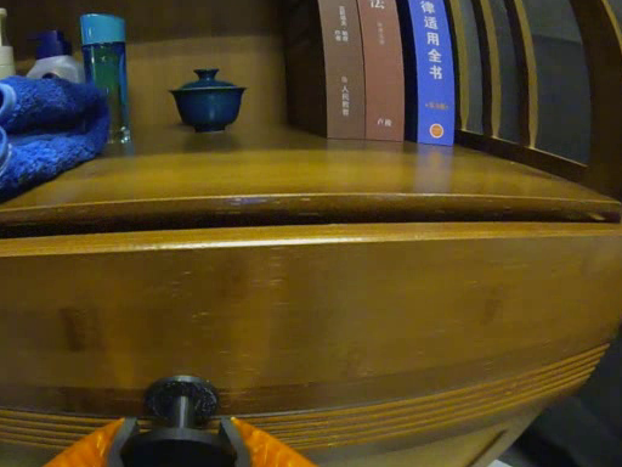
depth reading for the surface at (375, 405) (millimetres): 147
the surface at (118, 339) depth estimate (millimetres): 110
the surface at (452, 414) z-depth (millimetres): 157
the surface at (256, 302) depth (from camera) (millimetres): 118
